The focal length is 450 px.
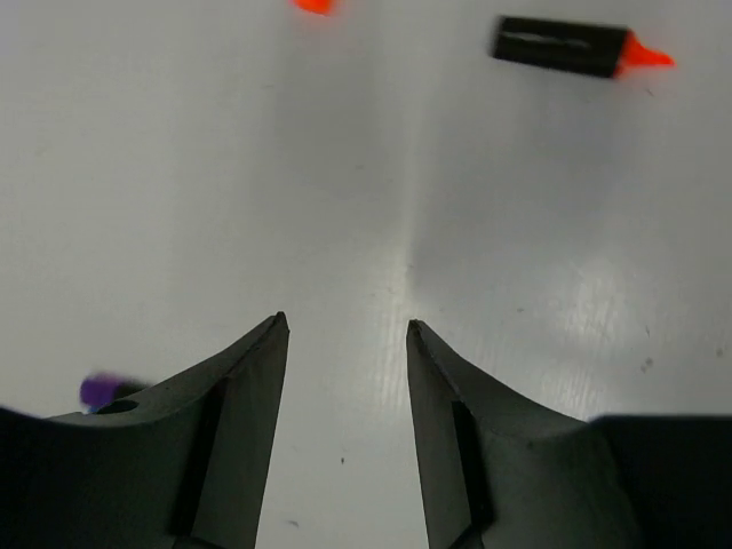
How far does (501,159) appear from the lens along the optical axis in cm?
28.4

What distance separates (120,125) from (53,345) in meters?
0.201

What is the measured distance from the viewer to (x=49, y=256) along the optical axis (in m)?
0.377

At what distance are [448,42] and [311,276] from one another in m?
0.179

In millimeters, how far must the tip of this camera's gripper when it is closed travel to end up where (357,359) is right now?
179

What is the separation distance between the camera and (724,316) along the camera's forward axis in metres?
0.265

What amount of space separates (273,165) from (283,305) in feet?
0.335

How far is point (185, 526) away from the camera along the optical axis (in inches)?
2.86

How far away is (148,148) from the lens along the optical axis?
343mm

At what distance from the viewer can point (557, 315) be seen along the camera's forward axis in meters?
0.287

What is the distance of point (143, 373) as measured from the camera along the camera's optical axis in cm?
36.9

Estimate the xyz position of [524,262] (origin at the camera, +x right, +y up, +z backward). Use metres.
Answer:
(0.103, 0.010, -0.288)

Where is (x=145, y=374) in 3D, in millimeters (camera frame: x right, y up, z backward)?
(-181, -80, -368)

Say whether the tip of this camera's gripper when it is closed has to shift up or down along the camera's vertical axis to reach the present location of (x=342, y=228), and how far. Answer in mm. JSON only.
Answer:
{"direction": "up", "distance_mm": 52}

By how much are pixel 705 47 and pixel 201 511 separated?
0.330 m

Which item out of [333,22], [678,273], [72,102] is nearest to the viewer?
[678,273]

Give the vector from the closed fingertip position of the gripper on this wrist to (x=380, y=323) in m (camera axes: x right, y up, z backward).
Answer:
(0.017, -0.014, -0.166)

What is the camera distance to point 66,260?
0.374m

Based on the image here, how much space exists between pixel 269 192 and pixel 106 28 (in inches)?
7.22

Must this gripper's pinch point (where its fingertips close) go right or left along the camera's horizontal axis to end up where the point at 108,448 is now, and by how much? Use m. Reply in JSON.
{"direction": "left", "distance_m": 0.021}

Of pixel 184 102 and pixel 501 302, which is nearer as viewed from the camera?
pixel 501 302

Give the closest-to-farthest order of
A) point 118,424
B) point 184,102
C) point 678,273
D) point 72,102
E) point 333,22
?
point 118,424
point 678,273
point 333,22
point 184,102
point 72,102

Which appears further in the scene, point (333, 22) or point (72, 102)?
point (72, 102)

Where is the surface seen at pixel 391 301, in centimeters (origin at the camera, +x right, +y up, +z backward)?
(1.9, -1.7, -31.2)

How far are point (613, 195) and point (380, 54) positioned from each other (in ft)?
0.568

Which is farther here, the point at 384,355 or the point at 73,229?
the point at 73,229

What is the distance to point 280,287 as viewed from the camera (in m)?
0.330
